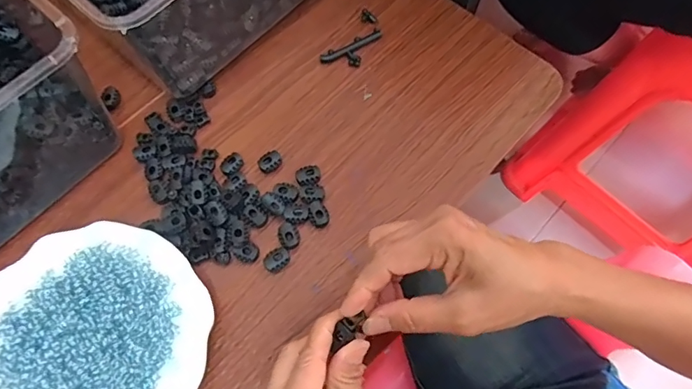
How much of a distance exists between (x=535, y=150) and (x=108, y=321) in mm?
778

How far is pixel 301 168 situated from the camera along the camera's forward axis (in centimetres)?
43.0

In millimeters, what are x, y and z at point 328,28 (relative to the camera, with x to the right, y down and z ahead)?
(-18, -173, 494)

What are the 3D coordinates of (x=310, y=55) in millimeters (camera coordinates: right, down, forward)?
(-36, -141, 482)

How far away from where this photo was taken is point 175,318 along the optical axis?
14.59 inches

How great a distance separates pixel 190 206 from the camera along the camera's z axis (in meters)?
0.408

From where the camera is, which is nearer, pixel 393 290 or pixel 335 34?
pixel 393 290

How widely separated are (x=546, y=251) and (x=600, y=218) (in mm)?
621

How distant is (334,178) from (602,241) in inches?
28.85

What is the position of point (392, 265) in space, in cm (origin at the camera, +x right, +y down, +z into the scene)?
(2.7, 4.2, 28.5)

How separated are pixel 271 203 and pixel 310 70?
0.152 metres

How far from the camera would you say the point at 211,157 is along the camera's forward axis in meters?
0.436

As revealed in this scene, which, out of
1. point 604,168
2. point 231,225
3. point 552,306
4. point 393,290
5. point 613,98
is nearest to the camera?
point 552,306

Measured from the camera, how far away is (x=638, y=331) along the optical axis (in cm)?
32.2

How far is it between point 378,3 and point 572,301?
13.84 inches

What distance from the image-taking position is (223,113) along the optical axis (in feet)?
1.505

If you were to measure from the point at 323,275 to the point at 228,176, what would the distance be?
0.403 ft

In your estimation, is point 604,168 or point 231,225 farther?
point 604,168

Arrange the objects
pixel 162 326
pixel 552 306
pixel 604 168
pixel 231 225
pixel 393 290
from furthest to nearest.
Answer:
pixel 604 168 > pixel 231 225 > pixel 162 326 > pixel 393 290 > pixel 552 306

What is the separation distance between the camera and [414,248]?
282 millimetres

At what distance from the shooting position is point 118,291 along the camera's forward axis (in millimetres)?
371

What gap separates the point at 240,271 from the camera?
0.402 meters

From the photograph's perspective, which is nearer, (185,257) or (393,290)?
(393,290)
